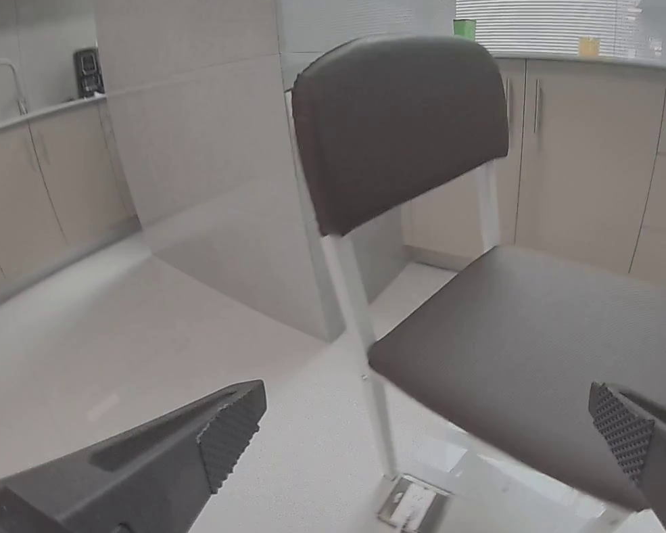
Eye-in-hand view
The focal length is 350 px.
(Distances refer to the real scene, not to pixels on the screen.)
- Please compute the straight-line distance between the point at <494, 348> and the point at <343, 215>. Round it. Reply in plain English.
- Close to 24 centimetres.
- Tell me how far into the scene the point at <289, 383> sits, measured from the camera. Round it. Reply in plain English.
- Looks like 96 centimetres.
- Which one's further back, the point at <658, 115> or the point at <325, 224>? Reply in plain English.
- That would be the point at <658, 115>.
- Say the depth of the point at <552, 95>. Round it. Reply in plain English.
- I'd say 72 centimetres.
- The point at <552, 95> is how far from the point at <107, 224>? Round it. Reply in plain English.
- approx 226 centimetres
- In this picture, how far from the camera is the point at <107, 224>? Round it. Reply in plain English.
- Maybe 195 centimetres.
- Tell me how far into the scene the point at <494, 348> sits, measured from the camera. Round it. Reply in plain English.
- That's 39 centimetres.
